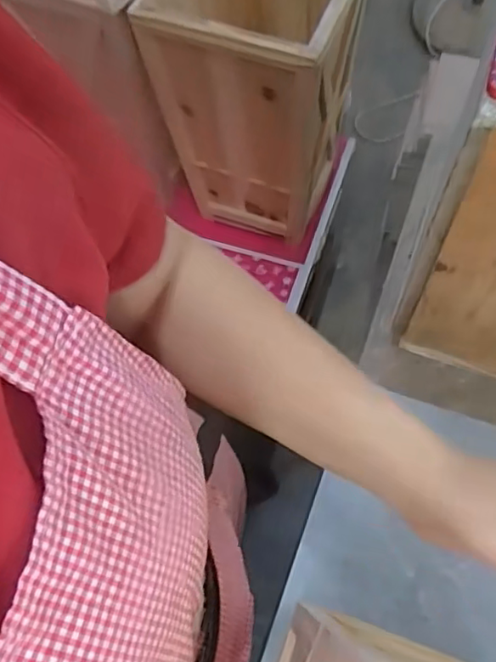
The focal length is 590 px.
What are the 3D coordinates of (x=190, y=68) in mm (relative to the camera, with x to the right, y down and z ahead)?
(-74, -346, 800)

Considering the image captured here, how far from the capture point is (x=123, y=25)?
0.774 meters

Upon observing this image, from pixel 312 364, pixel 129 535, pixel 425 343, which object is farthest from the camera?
pixel 425 343

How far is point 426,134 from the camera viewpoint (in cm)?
99.2

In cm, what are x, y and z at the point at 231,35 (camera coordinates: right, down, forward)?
(-1.8, -35.8, 73.3)

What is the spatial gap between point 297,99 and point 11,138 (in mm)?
625

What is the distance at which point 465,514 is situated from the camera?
0.268m

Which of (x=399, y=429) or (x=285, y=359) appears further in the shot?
(x=285, y=359)

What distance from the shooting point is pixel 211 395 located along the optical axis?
1.184ft

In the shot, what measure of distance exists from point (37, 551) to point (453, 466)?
19.1 centimetres

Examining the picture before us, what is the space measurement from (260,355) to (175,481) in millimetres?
117

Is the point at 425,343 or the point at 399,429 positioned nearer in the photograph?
the point at 399,429

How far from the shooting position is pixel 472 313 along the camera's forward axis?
0.626m

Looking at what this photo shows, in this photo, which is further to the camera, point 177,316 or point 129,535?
point 177,316

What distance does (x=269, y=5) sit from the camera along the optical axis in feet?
2.808

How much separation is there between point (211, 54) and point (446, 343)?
46.4cm

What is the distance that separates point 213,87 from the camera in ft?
2.693

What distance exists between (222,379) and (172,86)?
0.619 meters

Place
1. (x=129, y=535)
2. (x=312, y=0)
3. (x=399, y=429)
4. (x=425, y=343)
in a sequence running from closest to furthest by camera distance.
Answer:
(x=129, y=535)
(x=399, y=429)
(x=425, y=343)
(x=312, y=0)

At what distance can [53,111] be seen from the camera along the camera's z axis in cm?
23.0

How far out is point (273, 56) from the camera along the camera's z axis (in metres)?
0.726

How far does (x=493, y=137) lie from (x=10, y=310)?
376mm

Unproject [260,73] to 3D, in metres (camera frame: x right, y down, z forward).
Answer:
(0.017, -0.326, 0.763)
